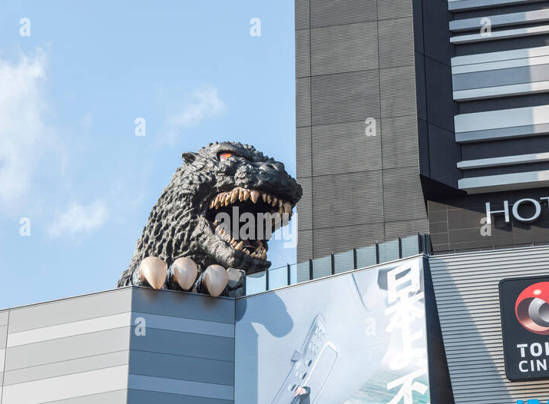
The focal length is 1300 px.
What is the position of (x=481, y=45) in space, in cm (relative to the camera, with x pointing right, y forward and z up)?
(1036, 6565, 780)

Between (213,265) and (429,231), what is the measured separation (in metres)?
11.5

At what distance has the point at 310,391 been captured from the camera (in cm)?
5496

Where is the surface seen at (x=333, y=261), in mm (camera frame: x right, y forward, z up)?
(2629, 57825, -2646)

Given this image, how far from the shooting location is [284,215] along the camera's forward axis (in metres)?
56.7

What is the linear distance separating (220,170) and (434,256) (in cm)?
990

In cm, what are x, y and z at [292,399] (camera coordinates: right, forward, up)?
(76, 5528, -841)

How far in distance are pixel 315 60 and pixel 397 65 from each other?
461 centimetres

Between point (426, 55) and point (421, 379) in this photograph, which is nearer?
point (421, 379)

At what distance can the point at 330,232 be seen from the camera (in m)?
63.7

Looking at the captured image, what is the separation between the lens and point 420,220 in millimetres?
62631

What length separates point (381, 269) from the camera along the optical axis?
5603cm

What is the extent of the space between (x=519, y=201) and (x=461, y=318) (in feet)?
31.8

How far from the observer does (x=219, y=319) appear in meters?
57.9

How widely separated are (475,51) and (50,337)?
25.5m

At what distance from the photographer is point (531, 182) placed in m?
62.1

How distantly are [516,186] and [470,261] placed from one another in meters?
8.06

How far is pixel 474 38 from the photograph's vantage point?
215ft

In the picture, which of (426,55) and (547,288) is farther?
(426,55)

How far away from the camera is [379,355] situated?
53.9 m
